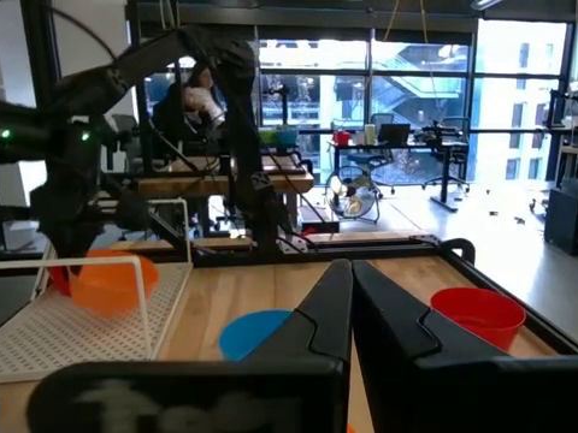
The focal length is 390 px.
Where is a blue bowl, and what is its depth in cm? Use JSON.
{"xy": [247, 331], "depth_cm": 48.2}
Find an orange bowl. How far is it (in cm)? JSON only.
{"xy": [102, 286], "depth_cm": 54.5}
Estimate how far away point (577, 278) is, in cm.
286.3
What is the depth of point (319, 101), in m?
4.849
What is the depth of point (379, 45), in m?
4.818
